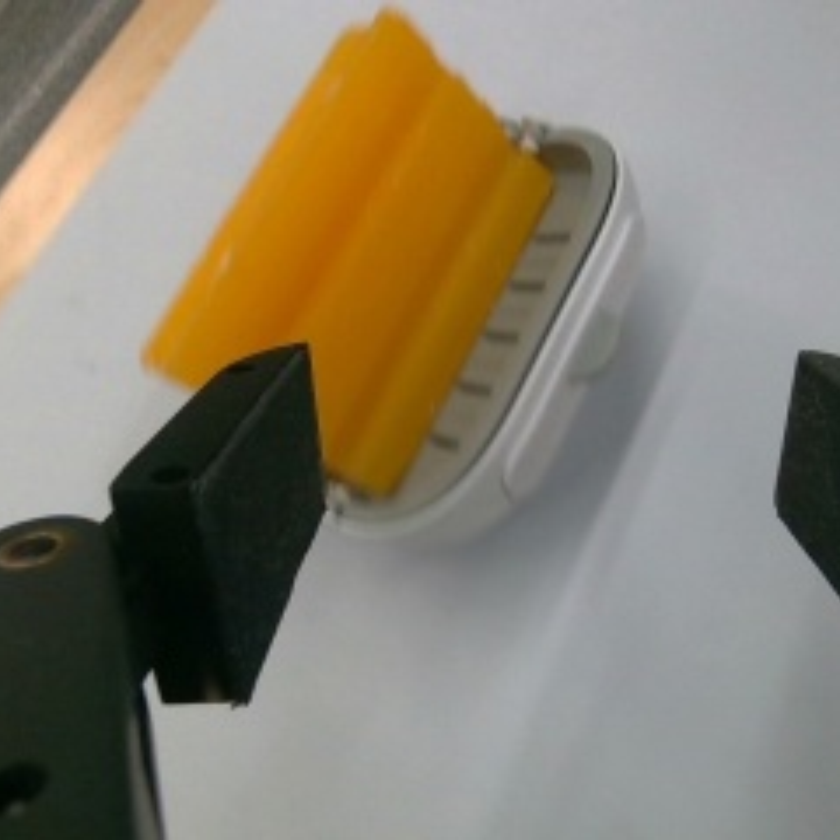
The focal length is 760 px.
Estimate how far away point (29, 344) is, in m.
0.29
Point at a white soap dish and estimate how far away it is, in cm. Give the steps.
Pixel: (554, 390)
Endpoints: (412, 545), (607, 142)
Size in pixels = √((607 − 412)² + (545 − 142)²) = 448 px
Real size ≈ 12.6 cm
Depth = focal length × real size / size in pixels = 760 × 12.6 / 448 = 21.4 cm
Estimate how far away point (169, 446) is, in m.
0.08
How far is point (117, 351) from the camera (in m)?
0.28
